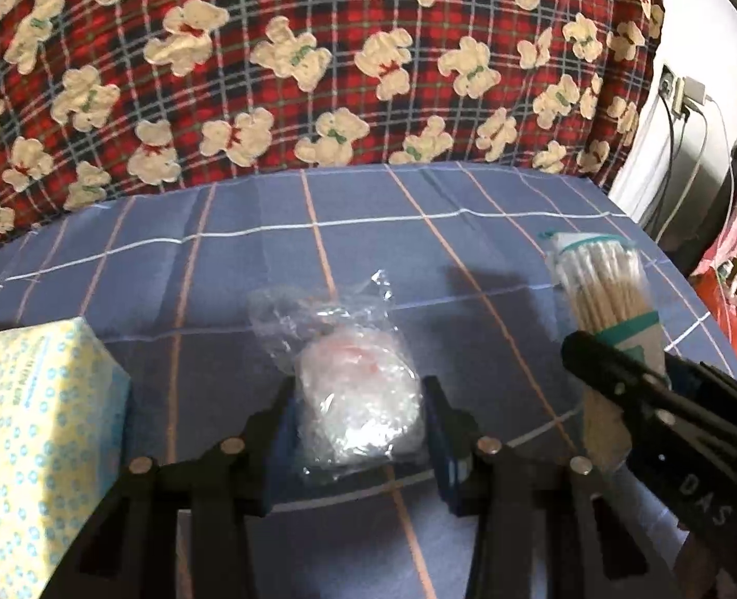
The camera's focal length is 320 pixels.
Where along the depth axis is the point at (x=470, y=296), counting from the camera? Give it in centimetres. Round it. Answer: 19 cm
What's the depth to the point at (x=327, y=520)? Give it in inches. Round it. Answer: 4 in
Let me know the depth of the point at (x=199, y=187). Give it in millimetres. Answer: 268 mm
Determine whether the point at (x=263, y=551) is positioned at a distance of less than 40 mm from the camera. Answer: No
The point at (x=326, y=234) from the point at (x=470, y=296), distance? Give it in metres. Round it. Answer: 0.11 m
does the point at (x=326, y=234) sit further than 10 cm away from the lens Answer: Yes
